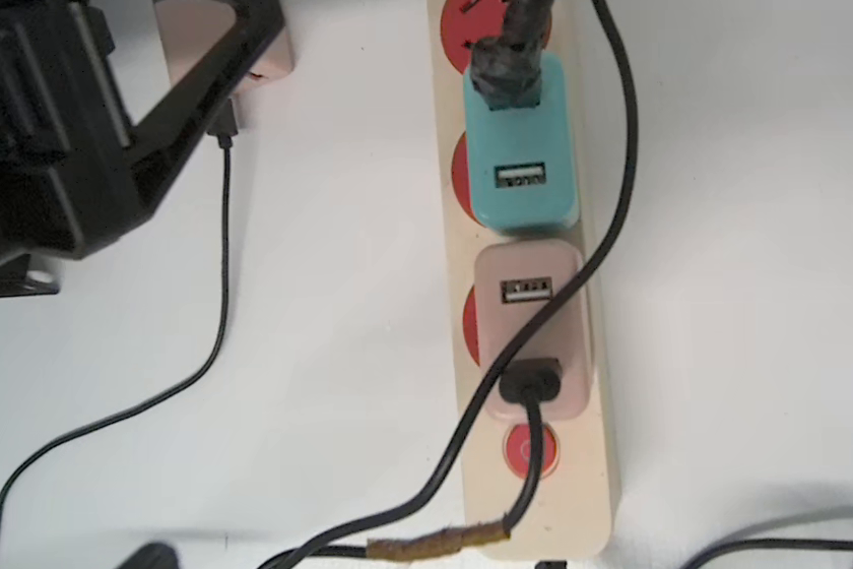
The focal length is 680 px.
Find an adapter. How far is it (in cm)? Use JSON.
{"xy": [518, 139], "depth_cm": 16.8}
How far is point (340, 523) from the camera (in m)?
0.249
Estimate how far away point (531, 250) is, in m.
0.166
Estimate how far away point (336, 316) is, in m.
0.257
